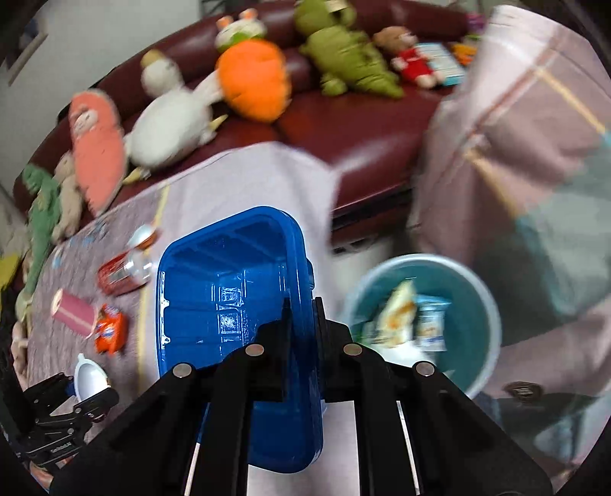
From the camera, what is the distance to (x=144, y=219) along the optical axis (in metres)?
0.400

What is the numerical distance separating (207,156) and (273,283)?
54.4 centimetres

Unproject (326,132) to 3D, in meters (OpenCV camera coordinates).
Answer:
(0.065, -0.299, 0.567)

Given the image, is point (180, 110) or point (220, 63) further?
point (220, 63)

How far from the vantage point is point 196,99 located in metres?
0.555

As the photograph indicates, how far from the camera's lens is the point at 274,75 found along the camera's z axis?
621mm

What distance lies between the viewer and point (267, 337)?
0.281ft

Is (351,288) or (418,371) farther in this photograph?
(351,288)

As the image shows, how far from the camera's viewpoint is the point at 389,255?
803 millimetres

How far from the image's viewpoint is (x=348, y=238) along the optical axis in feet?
2.233

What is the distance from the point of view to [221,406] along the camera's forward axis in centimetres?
4.9

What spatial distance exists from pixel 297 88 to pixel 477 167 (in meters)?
0.735

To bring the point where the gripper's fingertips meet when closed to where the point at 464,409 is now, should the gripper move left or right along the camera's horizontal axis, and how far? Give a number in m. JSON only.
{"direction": "right", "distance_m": 0.045}

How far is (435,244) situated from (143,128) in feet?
2.487

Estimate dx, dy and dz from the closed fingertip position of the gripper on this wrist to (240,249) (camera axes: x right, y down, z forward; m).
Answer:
(-0.046, -0.034, 0.036)

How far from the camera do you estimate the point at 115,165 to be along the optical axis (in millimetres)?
625

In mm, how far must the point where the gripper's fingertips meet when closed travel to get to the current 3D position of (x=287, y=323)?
38

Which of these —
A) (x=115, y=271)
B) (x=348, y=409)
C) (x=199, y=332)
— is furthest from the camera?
(x=115, y=271)

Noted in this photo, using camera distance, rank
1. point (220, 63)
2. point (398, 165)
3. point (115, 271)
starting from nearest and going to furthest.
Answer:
1. point (115, 271)
2. point (398, 165)
3. point (220, 63)

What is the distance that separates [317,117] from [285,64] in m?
0.322

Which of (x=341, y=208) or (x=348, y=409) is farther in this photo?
(x=341, y=208)

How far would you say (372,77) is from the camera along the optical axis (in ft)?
1.849

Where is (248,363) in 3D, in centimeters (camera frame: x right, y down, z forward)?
(-1.8, 3.8, 6.8)

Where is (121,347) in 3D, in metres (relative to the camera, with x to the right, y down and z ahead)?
(-0.273, 0.153, 0.253)

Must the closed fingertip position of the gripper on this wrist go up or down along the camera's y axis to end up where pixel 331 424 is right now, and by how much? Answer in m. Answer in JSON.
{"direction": "down", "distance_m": 0.131}

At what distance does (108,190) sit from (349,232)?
2.788ft

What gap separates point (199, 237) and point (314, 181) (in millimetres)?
353
